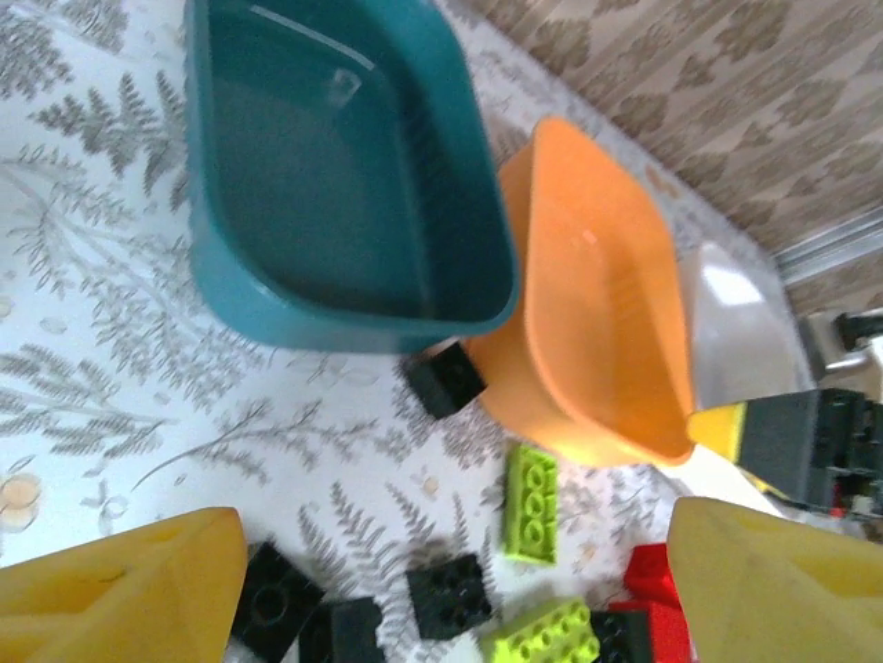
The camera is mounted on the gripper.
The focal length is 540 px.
### If the orange tub near (x=587, y=369) were pushed a little toward the right edge of the frame, would it get farther from the centre?
Yes

### Which thirds line would the orange tub near (x=587, y=369) have to cross the centre of the frame to reach: left or right?
Left

